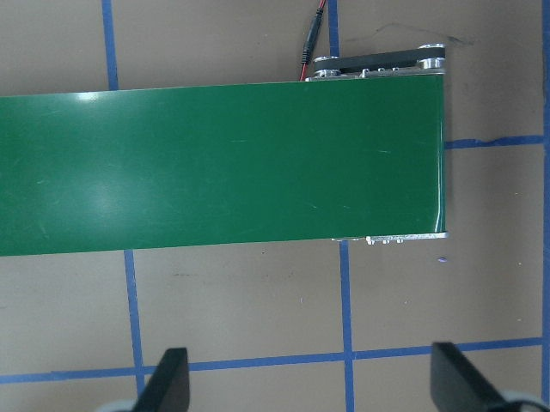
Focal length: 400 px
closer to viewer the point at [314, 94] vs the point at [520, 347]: the point at [314, 94]
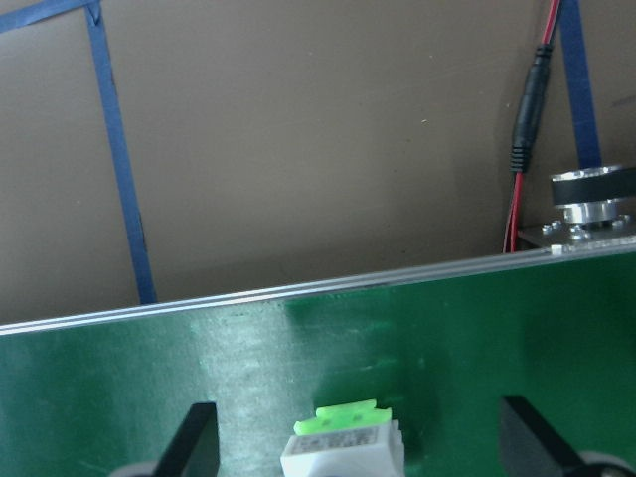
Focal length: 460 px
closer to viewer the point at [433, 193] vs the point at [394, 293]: the point at [394, 293]
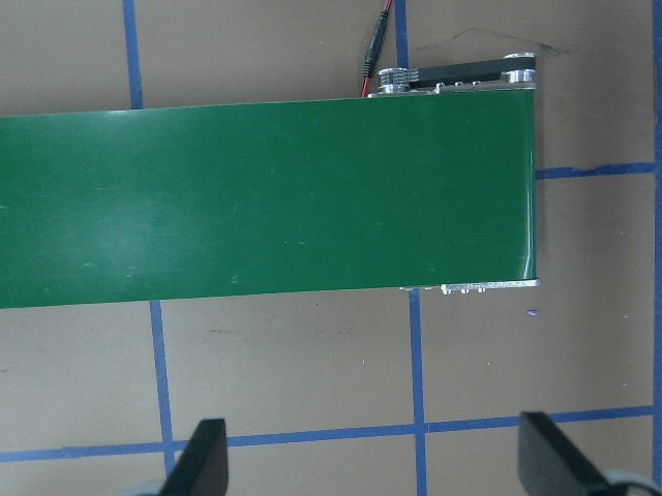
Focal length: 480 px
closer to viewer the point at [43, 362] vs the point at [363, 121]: the point at [363, 121]
